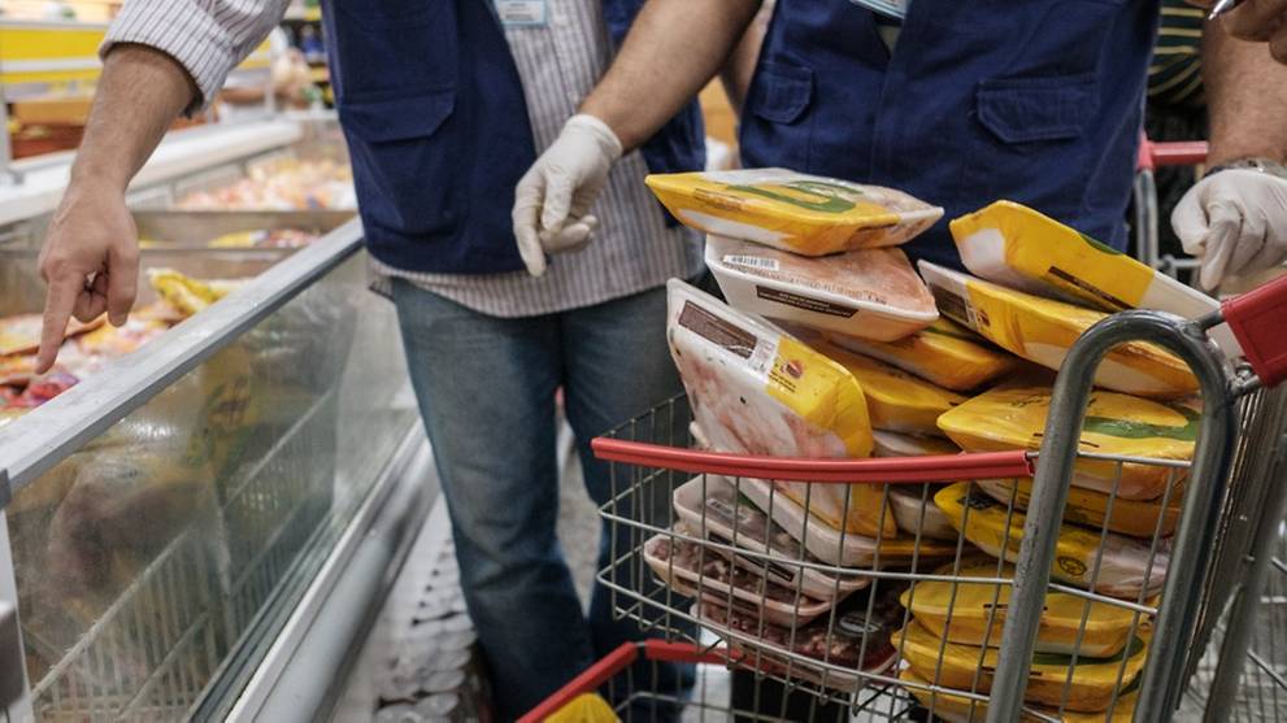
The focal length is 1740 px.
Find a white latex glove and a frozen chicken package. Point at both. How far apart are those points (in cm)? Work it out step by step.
White latex glove: at (562, 191), depth: about 175.6 cm
Frozen chicken package: at (794, 210), depth: about 141.1 cm
Gap across the image: about 20.9 cm
Depth gap = 175.6 - 141.1 = 34.5 cm
Straight-line distance = sqrt(gap across the image^2 + depth gap^2) = sqrt(20.9^2 + 34.5^2) = 40.3 cm
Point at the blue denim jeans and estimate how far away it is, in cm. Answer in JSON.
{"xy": [522, 470], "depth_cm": 215.5}
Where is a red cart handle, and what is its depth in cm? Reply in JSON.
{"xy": [821, 469], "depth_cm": 135.4}
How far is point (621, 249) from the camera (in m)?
2.068
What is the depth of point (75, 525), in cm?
155.9
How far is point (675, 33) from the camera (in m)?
1.859
